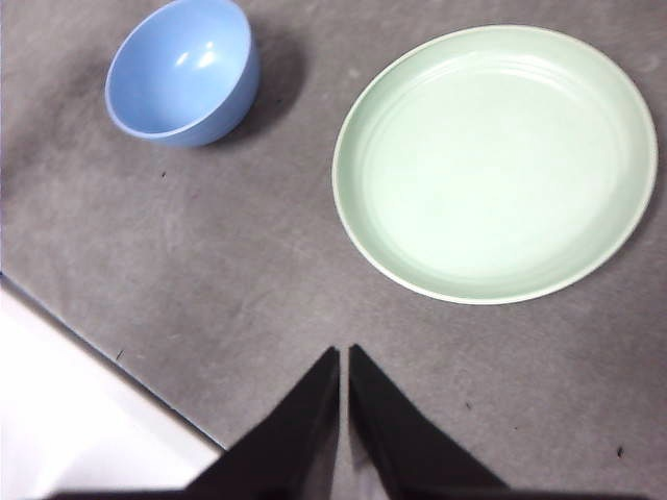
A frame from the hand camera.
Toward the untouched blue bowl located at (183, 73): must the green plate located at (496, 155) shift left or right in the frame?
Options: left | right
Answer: left
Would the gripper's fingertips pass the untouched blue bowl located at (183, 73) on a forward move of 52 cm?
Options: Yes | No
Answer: Yes
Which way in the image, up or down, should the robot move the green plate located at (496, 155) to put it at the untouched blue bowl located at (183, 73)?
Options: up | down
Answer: up
